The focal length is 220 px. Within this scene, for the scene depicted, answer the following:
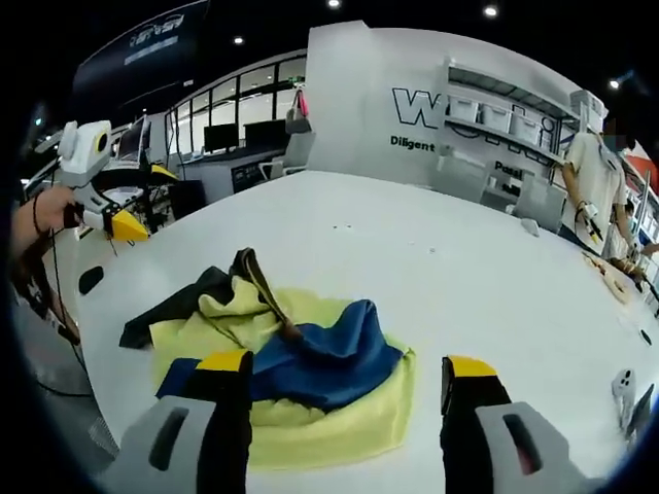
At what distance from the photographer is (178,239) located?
1.422ft

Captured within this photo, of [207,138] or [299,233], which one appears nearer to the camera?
[299,233]

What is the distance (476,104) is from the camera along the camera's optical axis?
1.292 meters

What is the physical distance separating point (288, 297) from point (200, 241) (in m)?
0.307

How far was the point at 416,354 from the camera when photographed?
231 mm

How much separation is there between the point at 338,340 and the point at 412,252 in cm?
27.5

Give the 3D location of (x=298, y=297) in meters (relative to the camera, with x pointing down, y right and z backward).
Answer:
(0.054, -0.060, -0.287)

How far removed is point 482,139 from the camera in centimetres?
180.8

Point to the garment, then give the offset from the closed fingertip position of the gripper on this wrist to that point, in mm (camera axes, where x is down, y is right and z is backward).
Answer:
[319, 360], offset (46, -33, -69)

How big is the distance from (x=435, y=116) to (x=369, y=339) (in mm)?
2612

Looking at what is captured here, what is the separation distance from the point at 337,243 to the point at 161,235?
0.499 metres

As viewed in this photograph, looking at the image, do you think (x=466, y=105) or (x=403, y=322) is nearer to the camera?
(x=403, y=322)

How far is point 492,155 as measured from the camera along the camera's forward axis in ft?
6.041

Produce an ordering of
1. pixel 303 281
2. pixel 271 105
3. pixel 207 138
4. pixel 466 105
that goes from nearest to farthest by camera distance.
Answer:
pixel 303 281 < pixel 466 105 < pixel 207 138 < pixel 271 105

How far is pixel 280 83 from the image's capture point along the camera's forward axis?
276.6cm

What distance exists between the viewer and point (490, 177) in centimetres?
163.3

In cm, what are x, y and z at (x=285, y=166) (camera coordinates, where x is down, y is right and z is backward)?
(-97.6, -59.8, -210.9)

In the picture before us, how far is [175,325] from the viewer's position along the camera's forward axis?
22.5 centimetres
